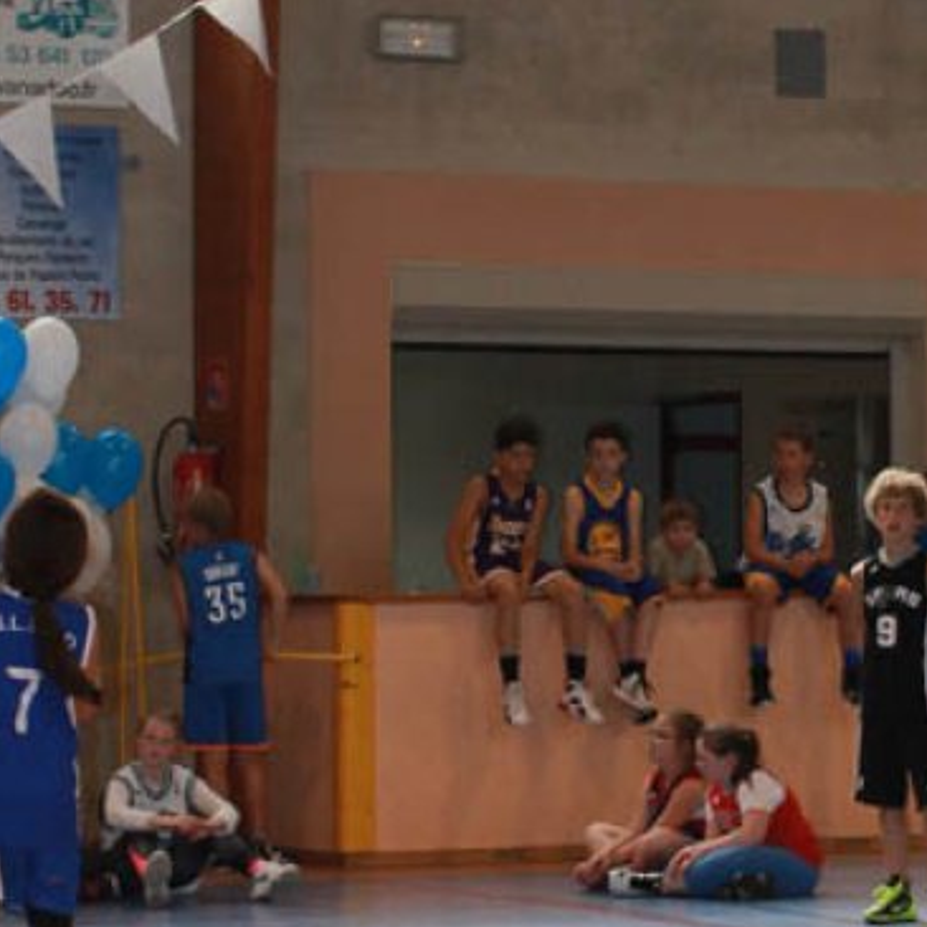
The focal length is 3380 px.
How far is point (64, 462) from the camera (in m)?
16.859
